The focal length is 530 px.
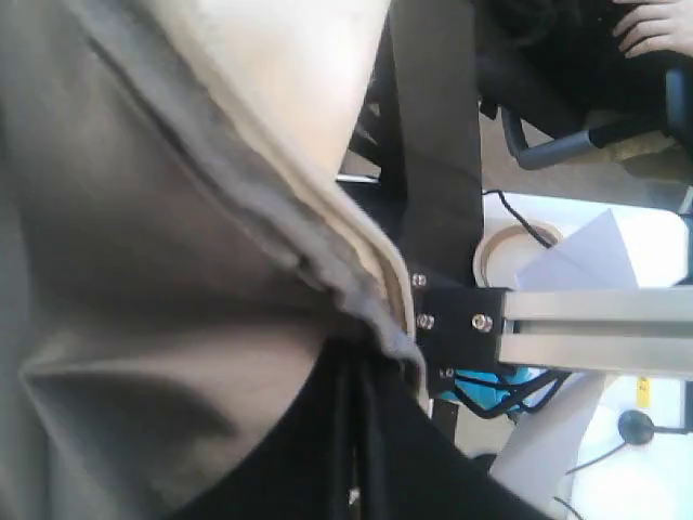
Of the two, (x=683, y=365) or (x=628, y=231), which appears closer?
(x=683, y=365)

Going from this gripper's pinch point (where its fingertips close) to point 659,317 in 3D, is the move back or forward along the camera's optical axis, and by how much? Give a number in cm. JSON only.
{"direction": "forward", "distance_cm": 12.2}

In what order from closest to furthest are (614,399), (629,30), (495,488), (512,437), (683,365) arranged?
(495,488) → (683,365) → (512,437) → (614,399) → (629,30)

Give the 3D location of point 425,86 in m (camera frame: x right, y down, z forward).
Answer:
(0.064, -0.120, 0.428)

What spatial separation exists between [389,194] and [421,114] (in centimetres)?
8.8

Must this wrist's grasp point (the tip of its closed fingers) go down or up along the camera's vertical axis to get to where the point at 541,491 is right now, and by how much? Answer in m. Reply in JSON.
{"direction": "down", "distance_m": 0.084}

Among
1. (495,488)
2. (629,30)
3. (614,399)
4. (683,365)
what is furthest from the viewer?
(629,30)

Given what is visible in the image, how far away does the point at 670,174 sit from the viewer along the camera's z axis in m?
1.085

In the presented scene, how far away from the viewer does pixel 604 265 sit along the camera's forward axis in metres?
0.307

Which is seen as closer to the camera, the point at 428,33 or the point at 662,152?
the point at 428,33

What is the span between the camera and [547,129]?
3.238 feet

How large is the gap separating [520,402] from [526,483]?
57mm

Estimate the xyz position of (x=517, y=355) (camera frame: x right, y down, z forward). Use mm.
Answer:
(91, 63, 283)

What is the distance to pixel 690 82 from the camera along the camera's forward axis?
0.730 metres

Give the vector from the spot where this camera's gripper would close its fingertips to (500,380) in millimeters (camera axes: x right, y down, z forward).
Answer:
(97, 60, 219)

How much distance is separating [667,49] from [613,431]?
54.5cm

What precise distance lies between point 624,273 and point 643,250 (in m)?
0.282

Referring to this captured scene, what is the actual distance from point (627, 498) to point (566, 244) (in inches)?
9.95

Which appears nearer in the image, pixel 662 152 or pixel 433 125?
pixel 433 125

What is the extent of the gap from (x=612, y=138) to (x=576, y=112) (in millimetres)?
87

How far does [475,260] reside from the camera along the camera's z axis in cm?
53.7

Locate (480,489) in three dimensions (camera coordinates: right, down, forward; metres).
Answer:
(0.016, 0.031, 0.065)

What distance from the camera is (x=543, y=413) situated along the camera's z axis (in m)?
0.312

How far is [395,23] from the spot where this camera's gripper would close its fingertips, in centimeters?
32.6

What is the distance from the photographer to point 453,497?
6.3 centimetres

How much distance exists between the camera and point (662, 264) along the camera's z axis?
1.721ft

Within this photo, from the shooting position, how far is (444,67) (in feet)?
1.398
